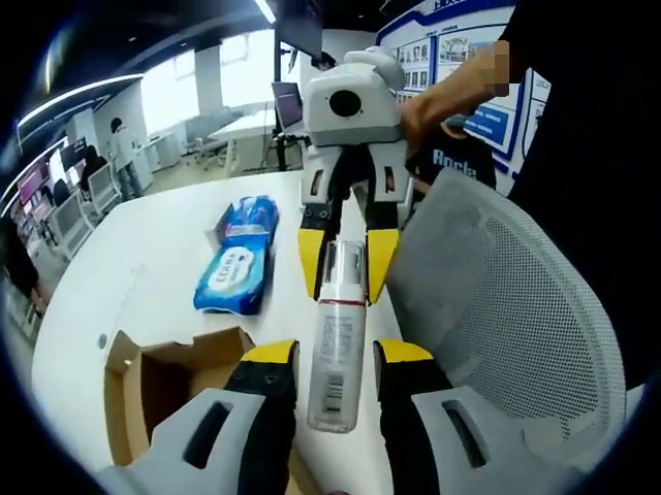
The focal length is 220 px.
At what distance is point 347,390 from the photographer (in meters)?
0.098

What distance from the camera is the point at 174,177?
9.256 ft

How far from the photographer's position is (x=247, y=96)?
353.1 centimetres

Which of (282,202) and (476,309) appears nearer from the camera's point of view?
(476,309)

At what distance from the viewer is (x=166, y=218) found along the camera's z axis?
54.2cm

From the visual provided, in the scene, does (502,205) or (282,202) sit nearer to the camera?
(502,205)

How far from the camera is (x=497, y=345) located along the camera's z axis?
17.7cm

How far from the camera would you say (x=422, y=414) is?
4.8cm

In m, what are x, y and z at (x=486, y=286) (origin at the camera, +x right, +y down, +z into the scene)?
(0.178, 0.050, 0.216)

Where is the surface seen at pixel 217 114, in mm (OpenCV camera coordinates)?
(-2444, -2621, 3313)

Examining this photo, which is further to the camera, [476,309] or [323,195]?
[476,309]

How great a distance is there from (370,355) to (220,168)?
11.383ft

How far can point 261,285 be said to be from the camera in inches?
13.20

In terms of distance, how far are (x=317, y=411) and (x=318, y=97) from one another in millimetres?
203

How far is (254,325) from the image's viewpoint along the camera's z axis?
0.306 m

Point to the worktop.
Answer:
[134, 268]

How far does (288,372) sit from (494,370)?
23.3 centimetres

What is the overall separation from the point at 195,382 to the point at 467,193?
0.471 m
